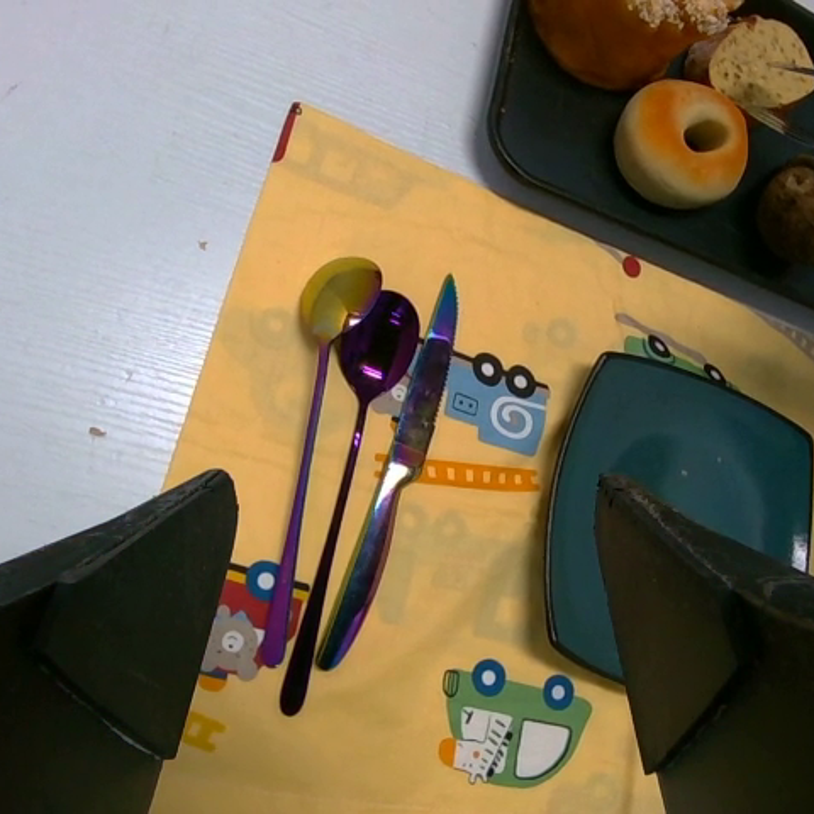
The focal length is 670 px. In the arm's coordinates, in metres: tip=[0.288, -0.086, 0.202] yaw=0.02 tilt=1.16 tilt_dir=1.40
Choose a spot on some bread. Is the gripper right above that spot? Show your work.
Bread: pixel (616, 43)
Where the gripper would land: (270, 531)
Gap right in the picture ~ 0.179 m
Gap up in the picture ~ 0.292 m
Picture right, in the arm's axes = (cos(yaw), sin(yaw)) = (cos(0.02), sin(0.02)) = (1.000, 0.020)
Picture up, in the arm's axes = (-sin(yaw), cos(yaw)) = (-0.020, 1.000)
Move = gap right * picture right + gap up * picture up = 0.179 * (1.000, 0.020) + 0.292 * (-0.020, 1.000) = (0.173, 0.296) m
New position = tip + move = (0.288, -0.086) + (0.173, 0.296) = (0.461, 0.210) m
Distance to move = sqrt(0.173**2 + 0.296**2) = 0.343 m
Lined up (within 0.02 m)? 0.343 >= 0.02, so no
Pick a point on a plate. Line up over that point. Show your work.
Plate: pixel (662, 423)
Where the gripper would land: (270, 531)
Gap right in the picture ~ 0.220 m
Gap up in the picture ~ 0.068 m
Picture right, in the arm's axes = (cos(yaw), sin(yaw)) = (cos(0.02), sin(0.02)) = (1.000, 0.020)
Picture up, in the arm's axes = (-sin(yaw), cos(yaw)) = (-0.020, 1.000)
Move = gap right * picture right + gap up * picture up = 0.220 * (1.000, 0.020) + 0.068 * (-0.020, 1.000) = (0.219, 0.072) m
New position = tip + move = (0.288, -0.086) + (0.219, 0.072) = (0.507, -0.014) m
Distance to move = sqrt(0.219**2 + 0.072**2) = 0.231 m
Lined up before moving (within 0.02 m)? 0.231 >= 0.02, so no
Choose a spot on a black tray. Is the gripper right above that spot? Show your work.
Black tray: pixel (548, 122)
Where the gripper would land: (270, 531)
Gap right in the picture ~ 0.156 m
Gap up in the picture ~ 0.258 m
Picture right, in the arm's axes = (cos(yaw), sin(yaw)) = (cos(0.02), sin(0.02)) = (1.000, 0.020)
Picture up, in the arm's axes = (-sin(yaw), cos(yaw)) = (-0.020, 1.000)
Move = gap right * picture right + gap up * picture up = 0.156 * (1.000, 0.020) + 0.258 * (-0.020, 1.000) = (0.151, 0.261) m
New position = tip + move = (0.288, -0.086) + (0.151, 0.261) = (0.439, 0.175) m
Distance to move = sqrt(0.151**2 + 0.261**2) = 0.302 m
Lined up (within 0.02 m)? 0.302 >= 0.02, so no
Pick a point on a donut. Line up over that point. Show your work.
Donut: pixel (680, 134)
Where the gripper would land: (270, 531)
Gap right in the picture ~ 0.228 m
Gap up in the picture ~ 0.245 m
Picture right, in the arm's axes = (cos(yaw), sin(yaw)) = (cos(0.02), sin(0.02)) = (1.000, 0.020)
Picture up, in the arm's axes = (-sin(yaw), cos(yaw)) = (-0.020, 1.000)
Move = gap right * picture right + gap up * picture up = 0.228 * (1.000, 0.020) + 0.245 * (-0.020, 1.000) = (0.223, 0.250) m
New position = tip + move = (0.288, -0.086) + (0.223, 0.250) = (0.511, 0.164) m
Distance to move = sqrt(0.223**2 + 0.250**2) = 0.335 m
Lined up before moving (within 0.02 m)? 0.335 >= 0.02, so no
